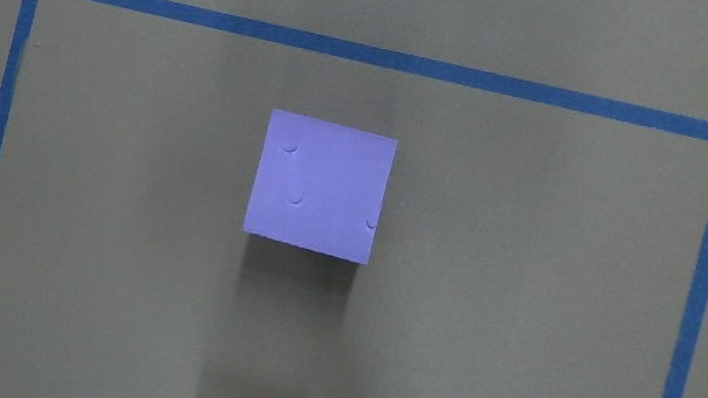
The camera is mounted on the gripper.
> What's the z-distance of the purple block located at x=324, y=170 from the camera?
Approximately 29.9 centimetres.
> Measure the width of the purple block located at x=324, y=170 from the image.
Approximately 6.0 centimetres.
